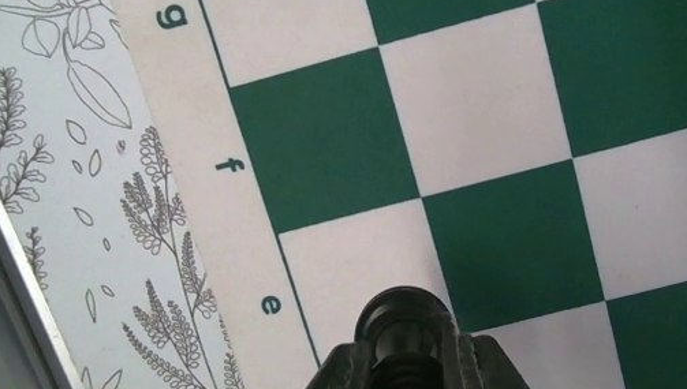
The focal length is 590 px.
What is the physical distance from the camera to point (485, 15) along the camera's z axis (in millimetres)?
128

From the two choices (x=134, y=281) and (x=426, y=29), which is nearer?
(x=426, y=29)

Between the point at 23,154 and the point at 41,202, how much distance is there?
1.3 centimetres

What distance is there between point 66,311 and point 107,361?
0.017 m

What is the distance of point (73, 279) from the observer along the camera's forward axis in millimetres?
160

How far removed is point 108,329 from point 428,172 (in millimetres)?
94

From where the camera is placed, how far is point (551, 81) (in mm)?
130

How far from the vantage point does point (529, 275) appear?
0.462 feet

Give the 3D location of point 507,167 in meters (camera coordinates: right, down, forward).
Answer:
(0.039, -0.006, 0.136)

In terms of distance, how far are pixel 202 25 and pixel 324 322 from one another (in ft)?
0.256

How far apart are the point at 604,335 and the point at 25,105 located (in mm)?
154

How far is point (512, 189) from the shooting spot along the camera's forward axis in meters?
0.137

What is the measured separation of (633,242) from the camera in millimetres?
135

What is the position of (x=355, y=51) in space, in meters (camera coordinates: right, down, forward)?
(0.003, -0.033, 0.134)

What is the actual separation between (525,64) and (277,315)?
86 millimetres

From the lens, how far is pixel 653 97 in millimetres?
127

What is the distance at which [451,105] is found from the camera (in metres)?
0.134

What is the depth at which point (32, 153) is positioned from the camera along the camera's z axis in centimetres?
15.3

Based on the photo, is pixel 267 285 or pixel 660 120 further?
pixel 267 285

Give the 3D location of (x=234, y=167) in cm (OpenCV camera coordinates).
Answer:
(-2.6, -0.7, 14.5)
